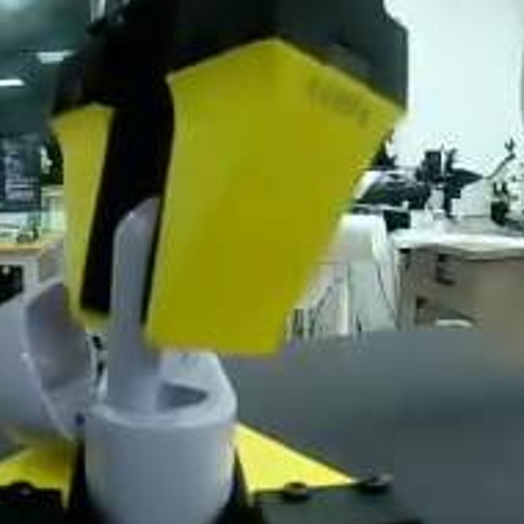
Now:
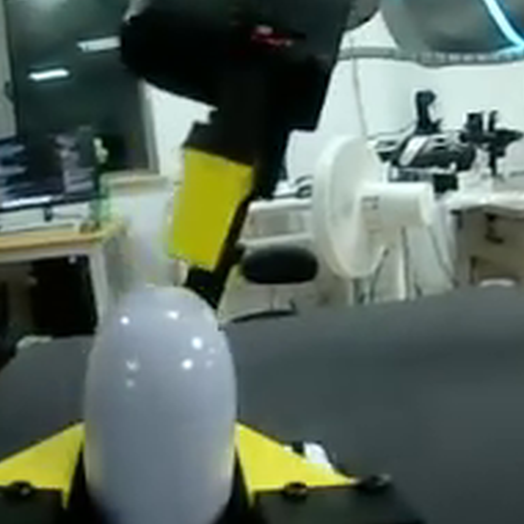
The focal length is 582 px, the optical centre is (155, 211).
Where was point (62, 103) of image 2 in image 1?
[10, 110]
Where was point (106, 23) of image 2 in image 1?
[64, 33]
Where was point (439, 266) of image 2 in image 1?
[383, 304]
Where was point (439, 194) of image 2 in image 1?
[390, 230]
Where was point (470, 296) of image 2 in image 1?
[423, 333]
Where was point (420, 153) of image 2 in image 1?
[373, 187]
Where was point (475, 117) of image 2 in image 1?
[433, 155]
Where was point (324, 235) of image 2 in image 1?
hidden
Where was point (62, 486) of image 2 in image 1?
on the gripper
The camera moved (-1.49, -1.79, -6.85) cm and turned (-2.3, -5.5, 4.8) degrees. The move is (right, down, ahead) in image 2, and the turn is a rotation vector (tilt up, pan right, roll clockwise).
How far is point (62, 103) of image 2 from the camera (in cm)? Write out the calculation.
In image 1: (10, 110)
Lens distortion: small
Without the rotation = (10, 110) rotated by (2.3, 5.5, -4.8) degrees = (58, 98)
Shift in y = 98 - 103 = -5 px, too small to triangulate
Depth ≈ 308.6 cm
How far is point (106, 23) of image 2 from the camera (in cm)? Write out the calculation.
In image 1: (64, 33)
Lens distortion: too large to triangulate
Depth ≈ 301.3 cm
